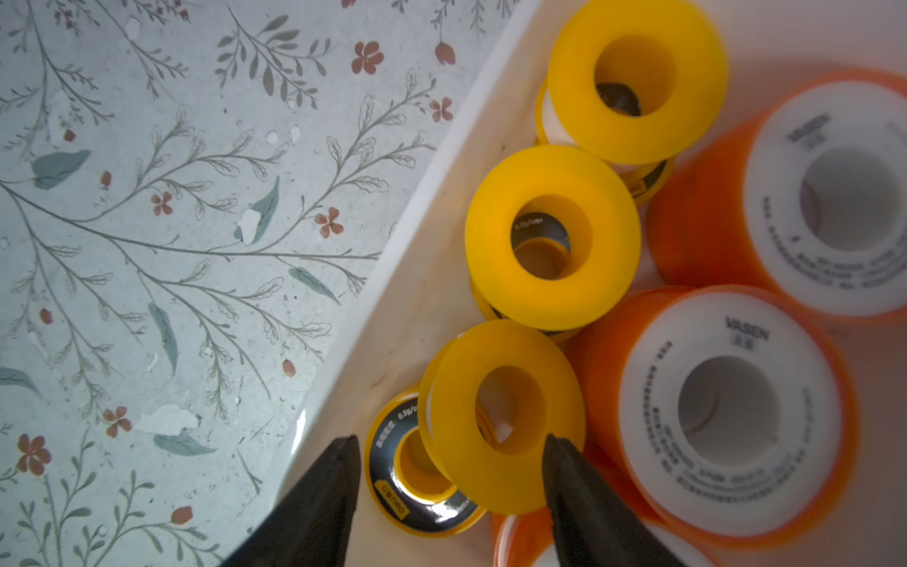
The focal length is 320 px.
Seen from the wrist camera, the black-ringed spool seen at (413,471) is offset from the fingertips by 1.6 cm left.
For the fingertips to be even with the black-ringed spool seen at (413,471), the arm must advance 2.1 cm.
